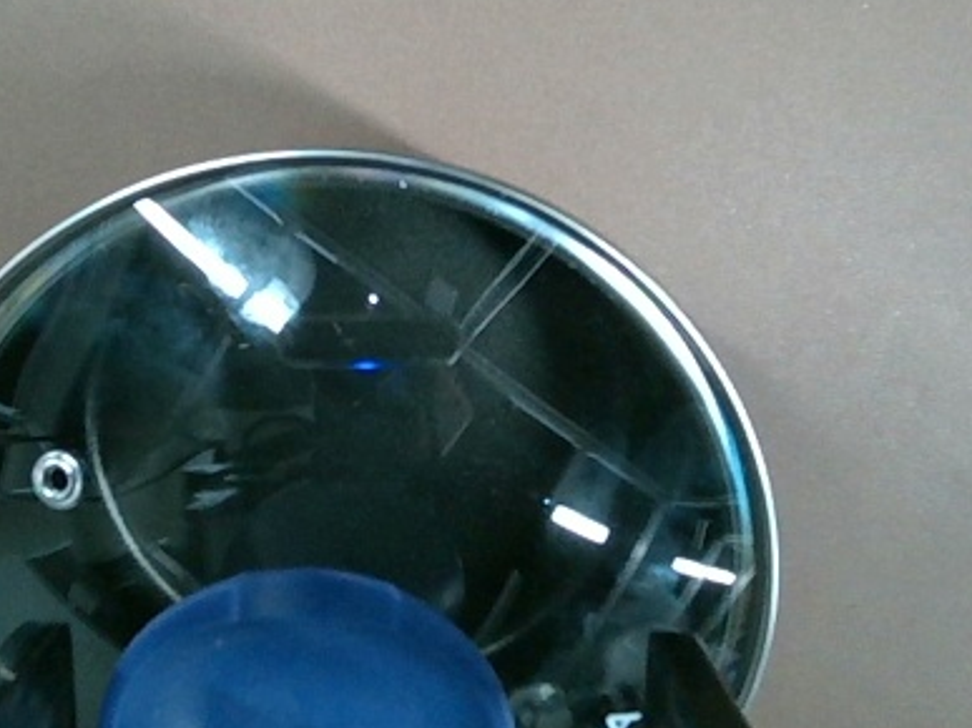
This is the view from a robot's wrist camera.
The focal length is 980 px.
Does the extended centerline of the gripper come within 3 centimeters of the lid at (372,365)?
No.
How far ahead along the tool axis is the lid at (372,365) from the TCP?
7 centimeters or so.
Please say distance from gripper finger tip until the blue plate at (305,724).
Distance is 2 centimeters.
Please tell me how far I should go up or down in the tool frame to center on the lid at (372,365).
It's 5 centimeters up in the gripper's frame.
